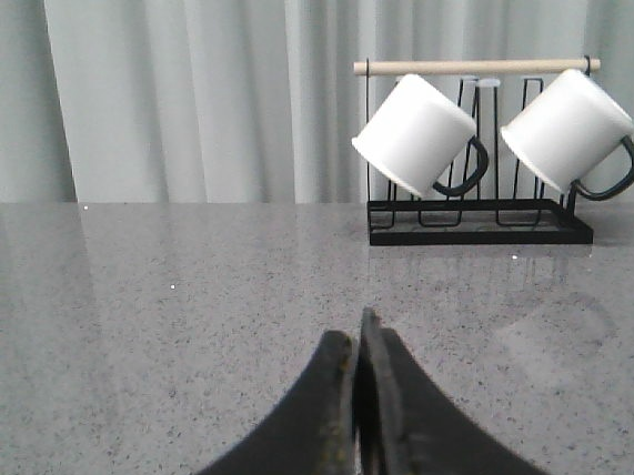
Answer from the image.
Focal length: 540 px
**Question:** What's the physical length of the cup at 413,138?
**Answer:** 12.3 cm.

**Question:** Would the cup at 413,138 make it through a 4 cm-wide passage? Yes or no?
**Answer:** No.

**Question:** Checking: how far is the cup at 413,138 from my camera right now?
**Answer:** 48.8 cm.

